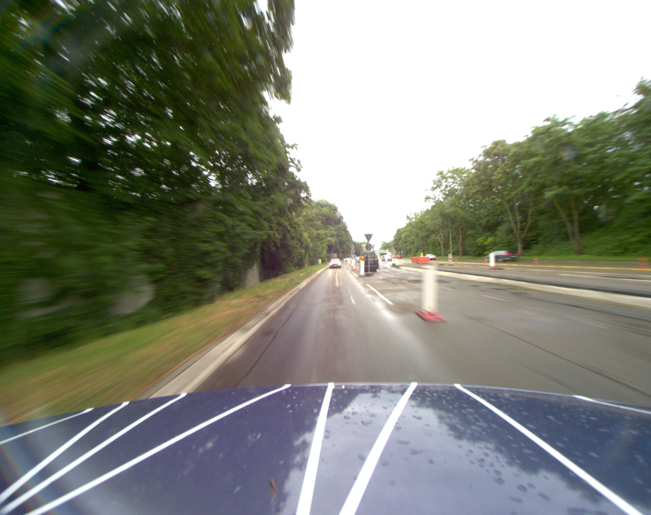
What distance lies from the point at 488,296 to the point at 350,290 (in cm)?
589

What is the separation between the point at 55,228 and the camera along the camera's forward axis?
5.85 m

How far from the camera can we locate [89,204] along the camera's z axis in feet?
25.3

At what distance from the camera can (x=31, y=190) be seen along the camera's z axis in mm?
6441

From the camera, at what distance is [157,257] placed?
29.0ft

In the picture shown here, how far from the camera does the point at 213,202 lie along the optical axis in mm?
9374

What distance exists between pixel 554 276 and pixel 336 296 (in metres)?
13.1

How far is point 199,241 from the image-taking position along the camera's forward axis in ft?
32.8

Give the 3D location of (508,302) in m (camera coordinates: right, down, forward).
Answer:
(6.17, 1.50, 8.08)

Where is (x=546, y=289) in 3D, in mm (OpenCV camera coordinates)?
(9344, 1340, 10089)

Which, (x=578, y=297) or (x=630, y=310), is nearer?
(x=630, y=310)

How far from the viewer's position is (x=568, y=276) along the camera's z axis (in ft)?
43.5

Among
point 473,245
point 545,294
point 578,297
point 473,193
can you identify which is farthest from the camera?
point 473,245

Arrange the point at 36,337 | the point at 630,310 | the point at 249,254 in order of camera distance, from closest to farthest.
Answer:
the point at 36,337 < the point at 630,310 < the point at 249,254

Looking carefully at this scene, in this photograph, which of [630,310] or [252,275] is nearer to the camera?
[630,310]

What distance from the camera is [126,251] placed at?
22.8 ft

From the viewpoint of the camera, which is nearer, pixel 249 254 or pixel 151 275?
pixel 151 275

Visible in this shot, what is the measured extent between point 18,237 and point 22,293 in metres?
1.34

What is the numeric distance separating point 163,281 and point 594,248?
114 feet

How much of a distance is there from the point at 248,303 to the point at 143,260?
3.84 meters

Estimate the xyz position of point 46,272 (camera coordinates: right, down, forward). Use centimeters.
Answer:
(-732, 40, 665)

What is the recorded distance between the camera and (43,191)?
6714 millimetres

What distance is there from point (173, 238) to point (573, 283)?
1671cm
